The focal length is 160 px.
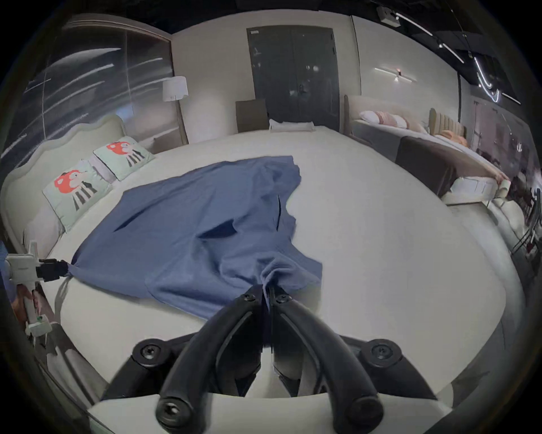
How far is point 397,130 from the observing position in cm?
135.5

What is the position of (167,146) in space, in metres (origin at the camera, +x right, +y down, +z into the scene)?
(-1.580, -1.091, 1.958)

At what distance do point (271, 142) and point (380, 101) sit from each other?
284.5cm

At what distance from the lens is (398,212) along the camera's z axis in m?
0.243

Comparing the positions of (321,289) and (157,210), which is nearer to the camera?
(321,289)

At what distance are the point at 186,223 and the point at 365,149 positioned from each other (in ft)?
2.328

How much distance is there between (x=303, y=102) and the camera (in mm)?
2227

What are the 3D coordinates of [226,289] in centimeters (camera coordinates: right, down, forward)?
(-4.4, 6.9, 14.3)

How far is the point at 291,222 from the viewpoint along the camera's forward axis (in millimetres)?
249

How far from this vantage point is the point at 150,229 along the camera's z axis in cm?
24.9

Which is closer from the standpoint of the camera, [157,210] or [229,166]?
[157,210]

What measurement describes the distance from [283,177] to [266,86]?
2659mm

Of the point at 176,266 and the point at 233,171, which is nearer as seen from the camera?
the point at 176,266

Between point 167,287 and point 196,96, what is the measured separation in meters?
3.081

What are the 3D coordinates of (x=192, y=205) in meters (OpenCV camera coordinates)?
(-0.161, -0.025, 0.303)

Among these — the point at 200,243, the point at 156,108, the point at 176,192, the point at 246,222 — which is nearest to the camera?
the point at 200,243

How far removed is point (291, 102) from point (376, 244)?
2.840m

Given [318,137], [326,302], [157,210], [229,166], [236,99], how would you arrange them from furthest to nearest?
[236,99], [318,137], [229,166], [157,210], [326,302]

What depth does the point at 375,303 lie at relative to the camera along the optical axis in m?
0.136

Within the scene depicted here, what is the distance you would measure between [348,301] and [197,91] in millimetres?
3178

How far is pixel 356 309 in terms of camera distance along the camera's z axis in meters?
0.136

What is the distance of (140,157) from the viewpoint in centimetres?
91.4

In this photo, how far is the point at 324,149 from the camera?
577 millimetres
